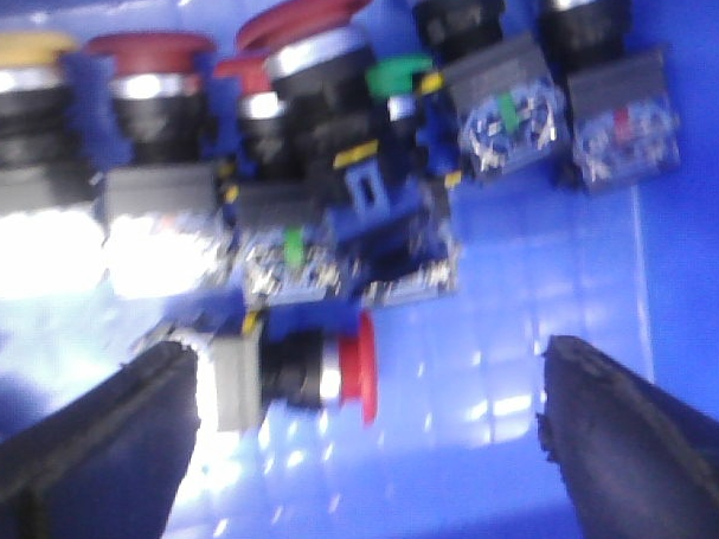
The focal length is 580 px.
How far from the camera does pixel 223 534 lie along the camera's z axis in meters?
0.23

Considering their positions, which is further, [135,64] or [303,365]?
[303,365]

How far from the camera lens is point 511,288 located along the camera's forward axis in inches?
9.14

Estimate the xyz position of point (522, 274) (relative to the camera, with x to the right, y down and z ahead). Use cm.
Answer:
(6.5, 0.2, 23.2)

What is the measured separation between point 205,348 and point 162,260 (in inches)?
1.30

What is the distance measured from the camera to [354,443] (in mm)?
238

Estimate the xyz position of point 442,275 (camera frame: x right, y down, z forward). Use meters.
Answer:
(0.024, 0.002, 0.172)

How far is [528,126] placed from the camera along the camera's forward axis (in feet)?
0.56

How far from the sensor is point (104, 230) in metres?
0.17

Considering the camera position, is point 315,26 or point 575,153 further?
point 575,153

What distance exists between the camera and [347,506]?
9.47 inches

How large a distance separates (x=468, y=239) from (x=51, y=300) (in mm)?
151

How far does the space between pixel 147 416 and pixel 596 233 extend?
0.19m

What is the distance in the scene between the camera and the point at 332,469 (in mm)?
238

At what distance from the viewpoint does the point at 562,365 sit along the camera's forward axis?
0.11m

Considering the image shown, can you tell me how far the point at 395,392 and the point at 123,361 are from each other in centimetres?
10.2

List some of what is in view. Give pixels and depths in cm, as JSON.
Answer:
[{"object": "red button", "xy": [312, 370], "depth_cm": 18.8}]

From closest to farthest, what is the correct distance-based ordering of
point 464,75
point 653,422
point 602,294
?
point 653,422 < point 464,75 < point 602,294
